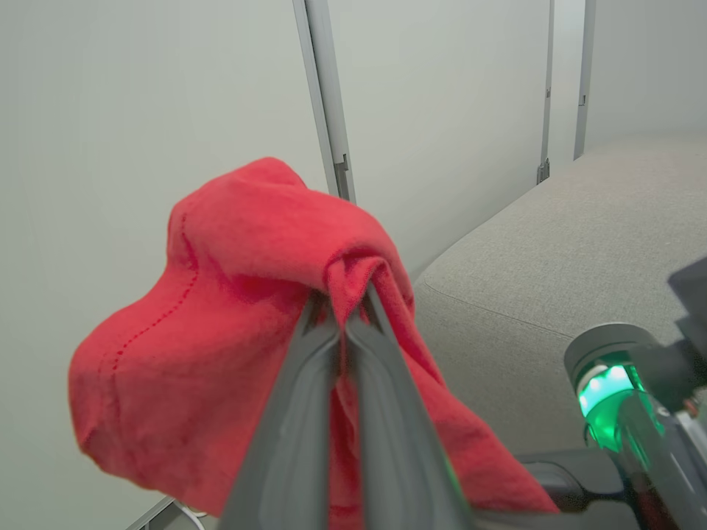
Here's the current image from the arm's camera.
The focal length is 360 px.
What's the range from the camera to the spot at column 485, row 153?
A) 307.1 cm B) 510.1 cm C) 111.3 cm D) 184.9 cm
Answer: C
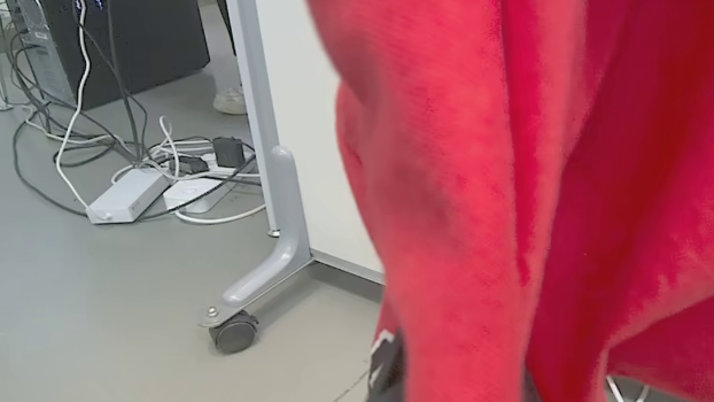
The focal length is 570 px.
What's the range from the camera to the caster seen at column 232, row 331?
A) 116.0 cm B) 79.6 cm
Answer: B
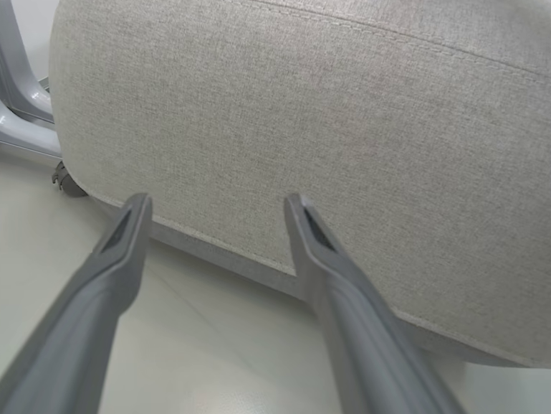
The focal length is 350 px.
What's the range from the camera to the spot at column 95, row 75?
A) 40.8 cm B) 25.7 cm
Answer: B
